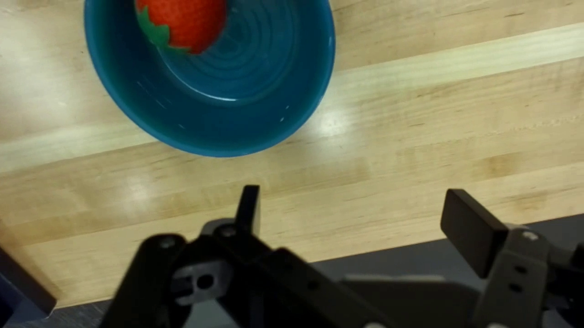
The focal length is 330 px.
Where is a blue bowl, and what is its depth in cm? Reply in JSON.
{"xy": [221, 101], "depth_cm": 24.3}
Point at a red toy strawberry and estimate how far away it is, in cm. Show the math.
Position in the image: (181, 23)
Edges: (140, 26), (223, 26)
Span in pixels = 223 - 140 = 83 px
Real span ≈ 4.6 cm
Distance = focal length * real span / span in pixels = 330 * 4.6 / 83 = 18.3 cm
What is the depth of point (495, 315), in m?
0.071
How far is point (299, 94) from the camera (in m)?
0.206
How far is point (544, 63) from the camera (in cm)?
25.7
